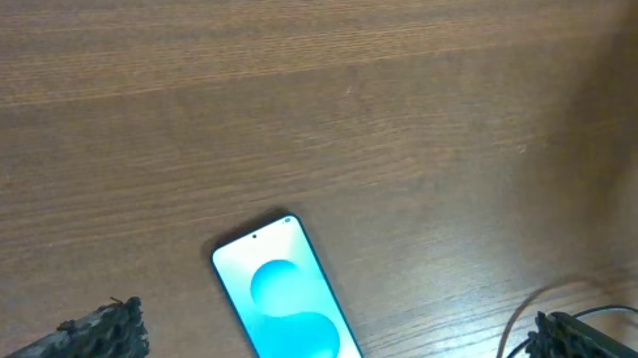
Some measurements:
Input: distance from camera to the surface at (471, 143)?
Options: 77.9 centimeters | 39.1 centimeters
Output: 39.1 centimeters
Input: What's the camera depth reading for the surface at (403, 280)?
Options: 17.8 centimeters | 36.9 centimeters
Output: 36.9 centimeters
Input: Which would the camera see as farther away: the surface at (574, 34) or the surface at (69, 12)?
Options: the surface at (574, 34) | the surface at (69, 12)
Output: the surface at (574, 34)
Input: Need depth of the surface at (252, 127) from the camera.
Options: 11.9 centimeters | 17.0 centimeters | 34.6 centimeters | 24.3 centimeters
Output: 34.6 centimeters
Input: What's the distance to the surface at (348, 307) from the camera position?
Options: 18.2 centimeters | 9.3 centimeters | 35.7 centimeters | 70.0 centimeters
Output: 35.7 centimeters
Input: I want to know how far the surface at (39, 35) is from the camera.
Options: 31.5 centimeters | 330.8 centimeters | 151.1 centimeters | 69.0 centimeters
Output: 31.5 centimeters
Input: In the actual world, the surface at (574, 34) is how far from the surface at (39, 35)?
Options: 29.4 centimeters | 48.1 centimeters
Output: 48.1 centimeters
